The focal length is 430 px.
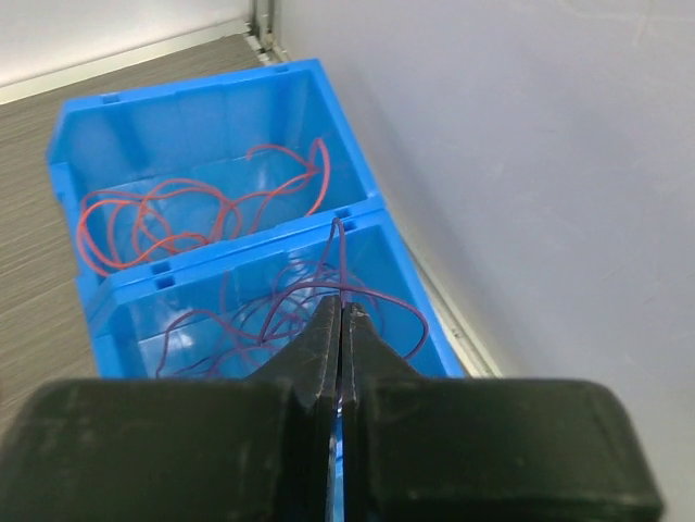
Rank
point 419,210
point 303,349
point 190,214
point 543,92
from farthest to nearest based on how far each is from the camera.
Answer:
point 419,210
point 190,214
point 543,92
point 303,349

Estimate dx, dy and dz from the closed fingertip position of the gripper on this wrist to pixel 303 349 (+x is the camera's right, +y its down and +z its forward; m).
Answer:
(-0.008, 0.002, -0.052)

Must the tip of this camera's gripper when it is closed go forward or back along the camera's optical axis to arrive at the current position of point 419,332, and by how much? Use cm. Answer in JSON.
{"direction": "forward", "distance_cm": 17.6}

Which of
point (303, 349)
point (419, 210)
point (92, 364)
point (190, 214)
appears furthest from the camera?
point (419, 210)

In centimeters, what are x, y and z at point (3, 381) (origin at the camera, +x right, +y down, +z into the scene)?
(-27.8, 9.7, 33.8)

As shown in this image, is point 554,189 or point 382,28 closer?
point 554,189

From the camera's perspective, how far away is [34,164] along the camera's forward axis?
1.312 ft

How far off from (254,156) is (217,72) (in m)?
0.121

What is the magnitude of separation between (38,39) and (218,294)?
12.99 inches

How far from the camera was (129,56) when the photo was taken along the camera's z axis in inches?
18.43

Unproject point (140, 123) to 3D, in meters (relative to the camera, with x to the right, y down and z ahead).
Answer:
(-0.170, -0.112, 0.344)

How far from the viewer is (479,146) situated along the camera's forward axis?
35.4 cm

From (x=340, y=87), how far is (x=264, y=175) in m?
0.142

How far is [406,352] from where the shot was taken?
1.172ft

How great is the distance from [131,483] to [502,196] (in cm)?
36.6

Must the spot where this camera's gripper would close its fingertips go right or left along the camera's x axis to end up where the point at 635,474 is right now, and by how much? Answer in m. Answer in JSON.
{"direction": "right", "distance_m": 0.023}

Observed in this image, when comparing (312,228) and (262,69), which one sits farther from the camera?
(262,69)

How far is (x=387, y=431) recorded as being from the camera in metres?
0.032

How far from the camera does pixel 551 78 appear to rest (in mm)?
274

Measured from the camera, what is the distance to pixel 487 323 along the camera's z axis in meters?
0.462

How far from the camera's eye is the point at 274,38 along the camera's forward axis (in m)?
0.540

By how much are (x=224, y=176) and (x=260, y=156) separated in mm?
44

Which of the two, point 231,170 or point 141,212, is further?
point 231,170

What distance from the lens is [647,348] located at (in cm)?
30.6

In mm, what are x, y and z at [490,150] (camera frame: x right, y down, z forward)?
(115, -89, 345)

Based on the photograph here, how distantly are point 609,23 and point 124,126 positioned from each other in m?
0.343

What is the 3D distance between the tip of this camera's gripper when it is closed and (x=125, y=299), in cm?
18.9
